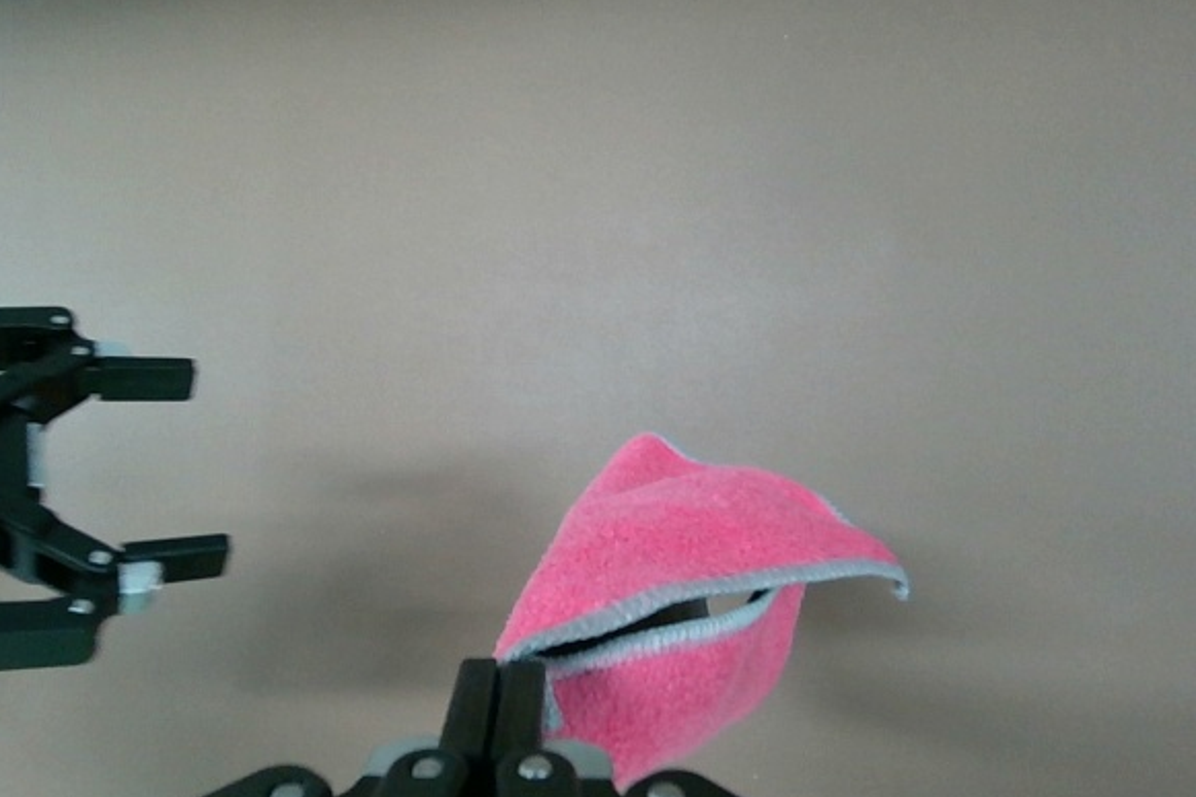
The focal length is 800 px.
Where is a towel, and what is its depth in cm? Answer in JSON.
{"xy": [651, 668], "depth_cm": 17.7}
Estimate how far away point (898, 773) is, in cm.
48.2
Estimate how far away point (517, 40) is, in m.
0.581
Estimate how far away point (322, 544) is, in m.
0.603
